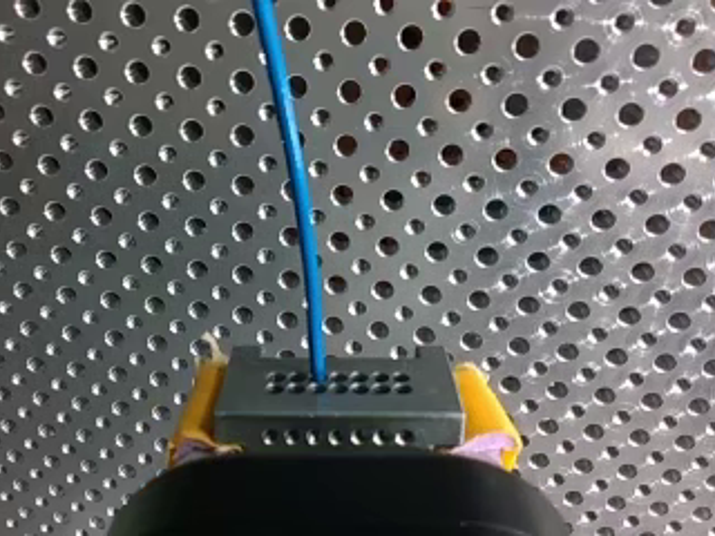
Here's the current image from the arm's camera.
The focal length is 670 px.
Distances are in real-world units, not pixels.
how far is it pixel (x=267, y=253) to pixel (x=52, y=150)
9.5 centimeters.
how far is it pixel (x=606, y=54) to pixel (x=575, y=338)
11.4 centimeters.
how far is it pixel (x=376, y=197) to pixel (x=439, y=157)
2.9 centimeters.
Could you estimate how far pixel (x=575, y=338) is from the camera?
28.7 centimeters.
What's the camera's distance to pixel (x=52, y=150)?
26.9 centimeters.
